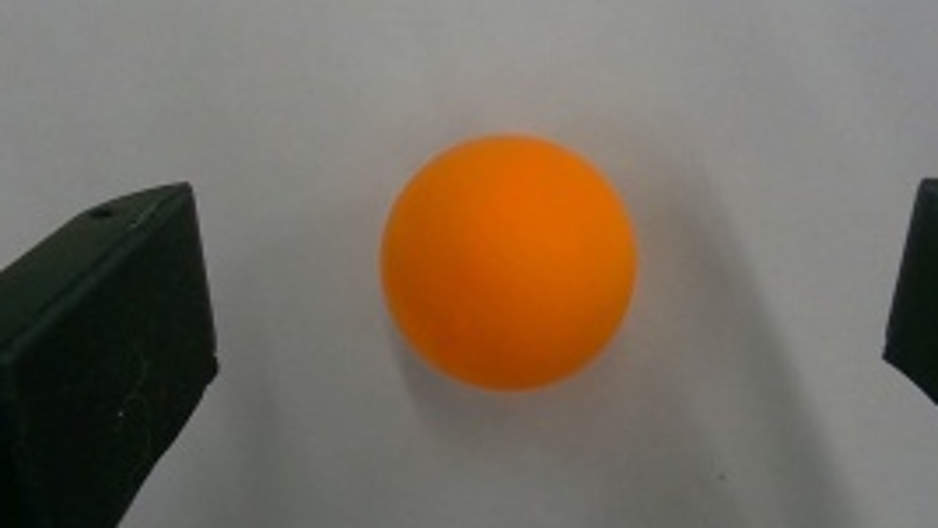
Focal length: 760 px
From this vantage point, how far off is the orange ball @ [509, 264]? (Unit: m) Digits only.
0.106
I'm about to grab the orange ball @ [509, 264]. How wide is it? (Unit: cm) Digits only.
3.9
